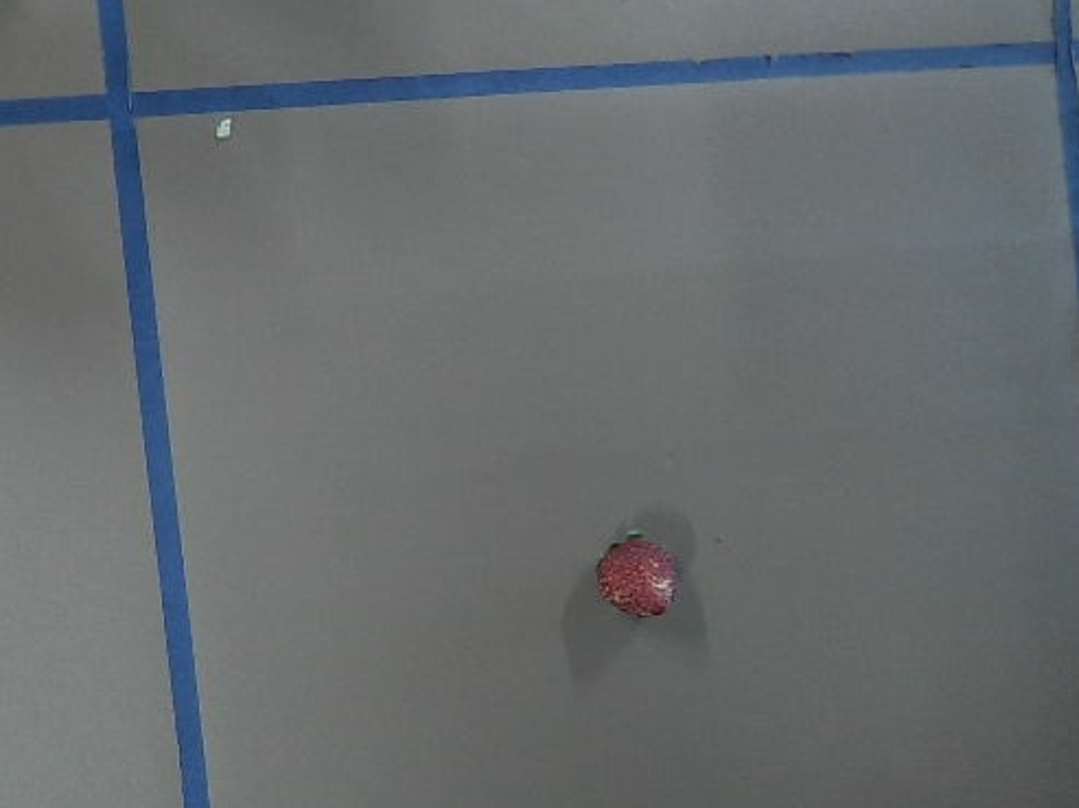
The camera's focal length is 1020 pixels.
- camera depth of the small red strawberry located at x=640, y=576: 15.4 inches
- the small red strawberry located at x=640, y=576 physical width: 1.2 inches
